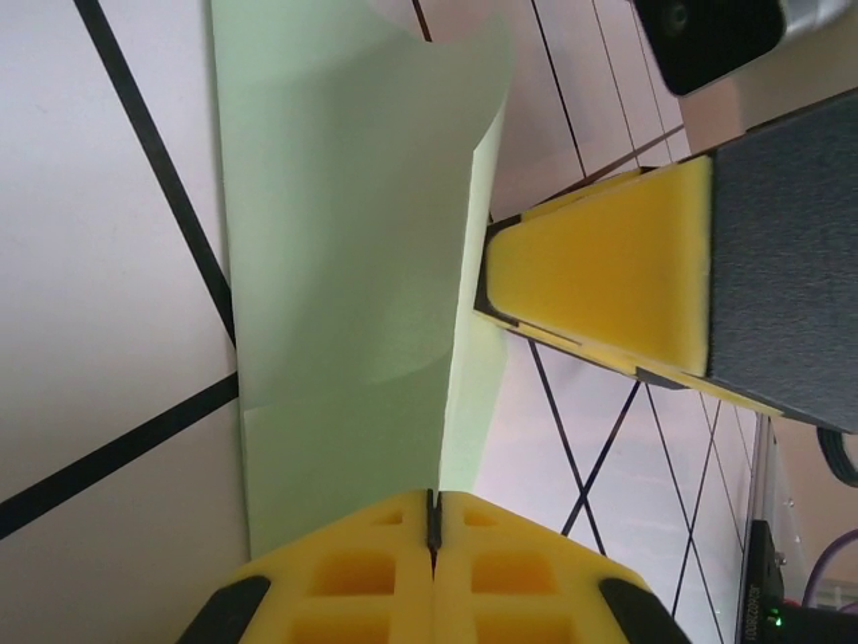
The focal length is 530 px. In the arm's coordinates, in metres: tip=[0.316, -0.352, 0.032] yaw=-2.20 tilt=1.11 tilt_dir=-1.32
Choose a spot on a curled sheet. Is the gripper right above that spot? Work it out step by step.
Curled sheet: pixel (326, 113)
Where the gripper would land: (352, 514)
Error right in the image: about -0.015 m
Error up in the image: about 0.085 m
Image right, in the arm's axes = (cos(yaw), sin(yaw)) = (cos(-2.20), sin(-2.20)) = (-0.589, -0.808)
Image up, in the arm's axes = (-sin(yaw), cos(yaw)) = (0.808, -0.589)
Move = error right * image right + error up * image up = -0.015 * (-0.589, -0.808) + 0.085 * (0.808, -0.589) = (0.078, -0.038) m
New position = tip + move = (0.316, -0.352) + (0.078, -0.038) = (0.394, -0.390) m
Length of the move = sqrt(0.078^2 + (-0.038)^2) = 0.087 m
Lined up (within 0.02 m)? 0.087 >= 0.02, so no
